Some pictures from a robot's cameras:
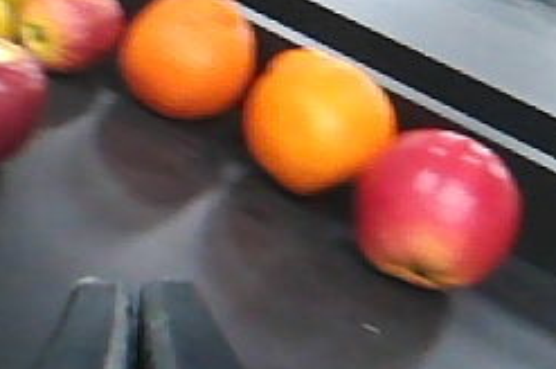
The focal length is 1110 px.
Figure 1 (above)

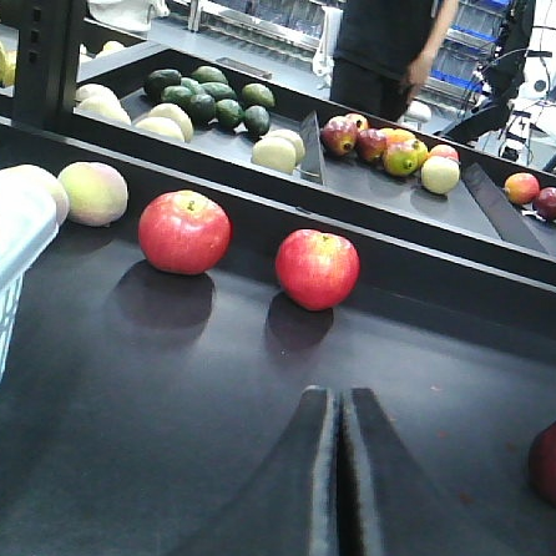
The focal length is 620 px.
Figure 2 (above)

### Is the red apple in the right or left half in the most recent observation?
left

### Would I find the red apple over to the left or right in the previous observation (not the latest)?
right

